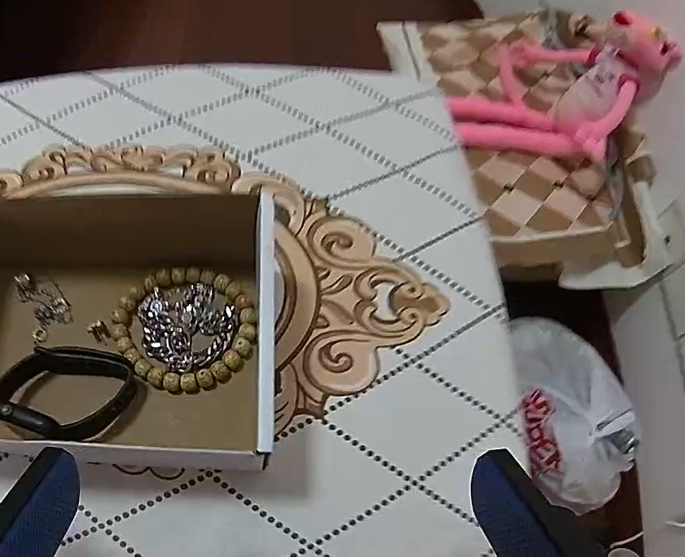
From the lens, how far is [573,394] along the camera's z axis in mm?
612

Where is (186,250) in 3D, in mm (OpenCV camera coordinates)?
(-86, -16, 267)

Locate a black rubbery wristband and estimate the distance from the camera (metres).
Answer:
(67,395), 0.237 metres

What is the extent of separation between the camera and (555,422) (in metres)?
0.564

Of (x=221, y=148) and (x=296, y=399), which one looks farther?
(x=221, y=148)

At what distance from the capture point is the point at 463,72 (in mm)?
759

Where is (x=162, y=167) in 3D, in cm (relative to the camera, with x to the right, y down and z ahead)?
(-12.0, -7.7, 31.9)

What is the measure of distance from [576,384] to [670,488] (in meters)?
0.230

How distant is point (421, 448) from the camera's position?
26.0cm

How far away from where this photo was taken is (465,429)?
0.269 metres

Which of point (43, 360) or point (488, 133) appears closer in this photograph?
point (43, 360)

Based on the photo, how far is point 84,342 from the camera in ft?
0.832

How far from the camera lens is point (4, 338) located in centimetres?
24.5

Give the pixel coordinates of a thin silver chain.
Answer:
[46,302]

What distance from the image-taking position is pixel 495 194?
2.187 feet

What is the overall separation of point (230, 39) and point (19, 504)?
3.937 feet

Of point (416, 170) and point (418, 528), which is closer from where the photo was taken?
point (418, 528)

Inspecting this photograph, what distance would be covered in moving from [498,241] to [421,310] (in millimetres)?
376

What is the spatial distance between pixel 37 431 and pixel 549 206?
2.163ft
